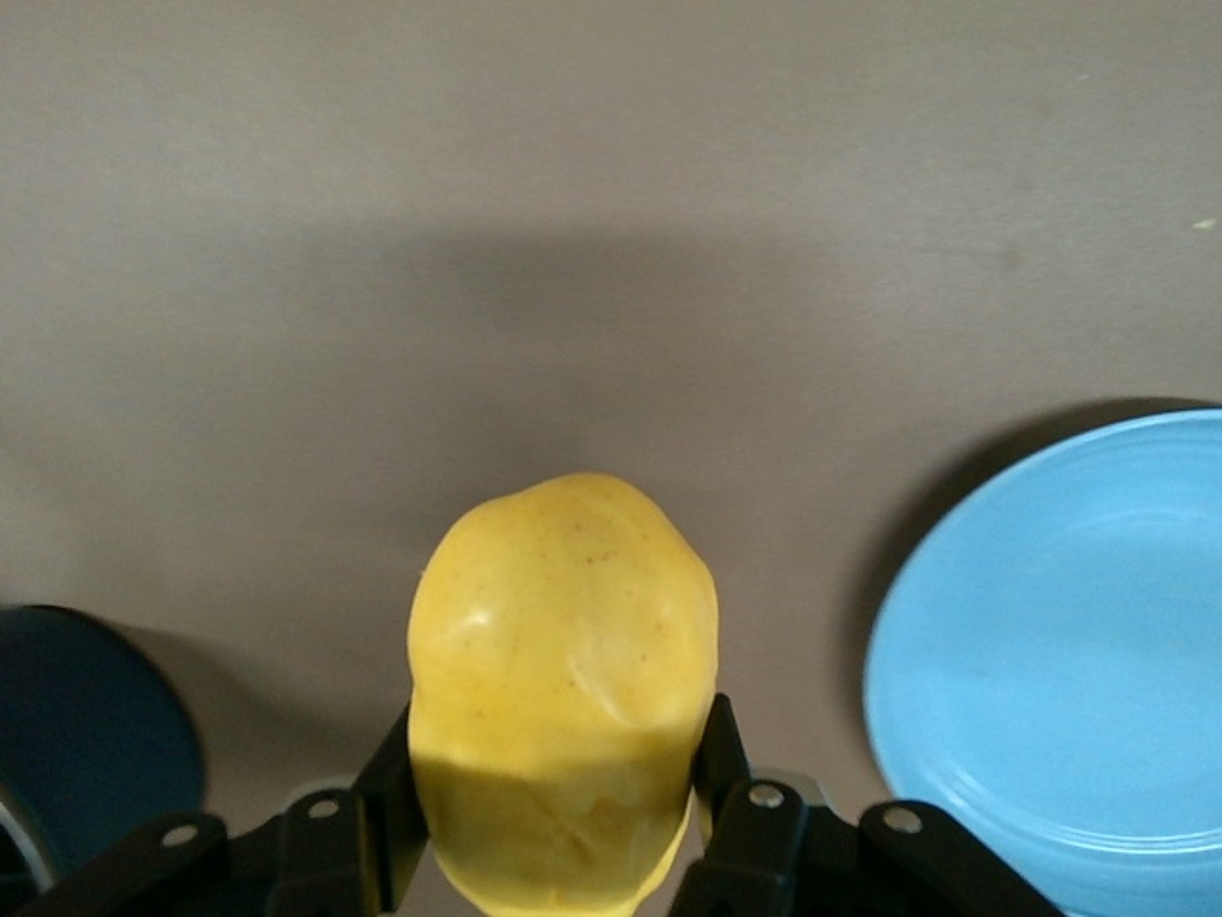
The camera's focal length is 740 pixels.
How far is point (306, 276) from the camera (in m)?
0.294
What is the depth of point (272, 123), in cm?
28.0
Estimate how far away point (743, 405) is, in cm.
27.2
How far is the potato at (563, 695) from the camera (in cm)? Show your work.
Real span ≈ 5.1 cm
Endpoints: (411, 695), (713, 695)
Span in the image = 713 − 411 = 302 px
Distance = focal length × real span ÷ span in the image = 740 × 5.1 ÷ 302 = 12.5 cm
